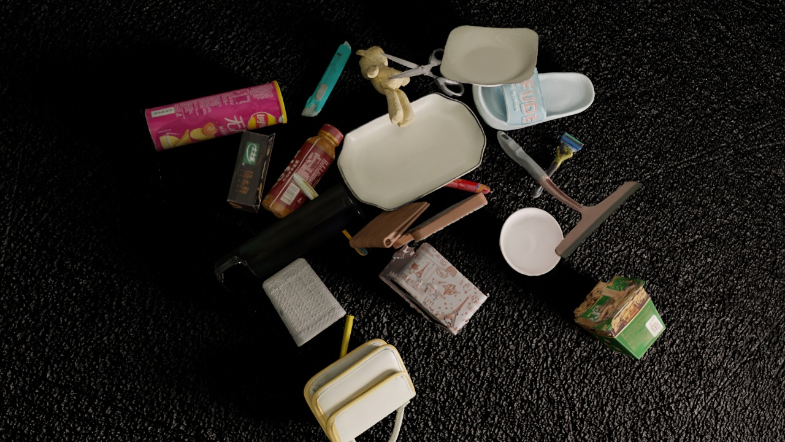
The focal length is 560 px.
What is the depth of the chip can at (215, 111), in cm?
91.3
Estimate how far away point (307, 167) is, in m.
0.909
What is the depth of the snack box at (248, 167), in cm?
88.7
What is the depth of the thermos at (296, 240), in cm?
87.7
